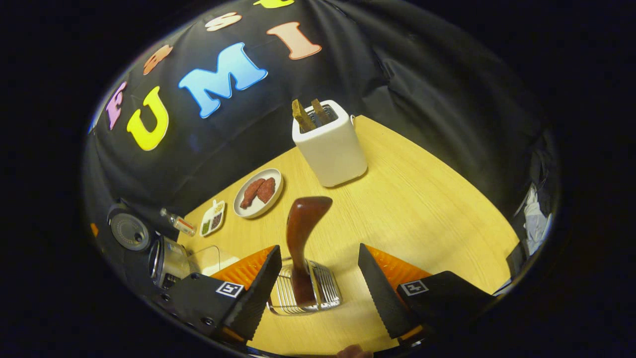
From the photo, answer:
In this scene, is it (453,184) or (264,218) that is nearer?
(453,184)

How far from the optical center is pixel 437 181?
0.762 feet

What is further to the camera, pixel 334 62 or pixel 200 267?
pixel 334 62

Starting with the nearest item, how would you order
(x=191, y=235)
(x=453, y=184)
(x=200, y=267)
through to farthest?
(x=453, y=184) → (x=200, y=267) → (x=191, y=235)

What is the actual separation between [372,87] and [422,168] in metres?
0.643

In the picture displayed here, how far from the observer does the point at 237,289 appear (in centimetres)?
6.2

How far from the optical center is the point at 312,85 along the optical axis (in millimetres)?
592

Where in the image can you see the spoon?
(301,238)

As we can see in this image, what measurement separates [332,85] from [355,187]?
0.603 metres

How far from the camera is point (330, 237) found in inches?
10.29

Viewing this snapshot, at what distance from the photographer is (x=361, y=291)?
167 millimetres

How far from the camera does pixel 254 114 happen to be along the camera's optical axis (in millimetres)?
589

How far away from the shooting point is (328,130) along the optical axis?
248 mm

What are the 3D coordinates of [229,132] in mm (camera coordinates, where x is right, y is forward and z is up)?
(-386, 593, 253)

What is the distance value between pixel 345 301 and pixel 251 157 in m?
0.705

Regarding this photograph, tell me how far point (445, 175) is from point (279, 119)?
2.128 ft

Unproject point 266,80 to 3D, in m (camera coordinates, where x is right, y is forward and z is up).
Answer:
(-0.216, 0.523, 0.500)

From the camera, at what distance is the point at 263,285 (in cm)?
8.6
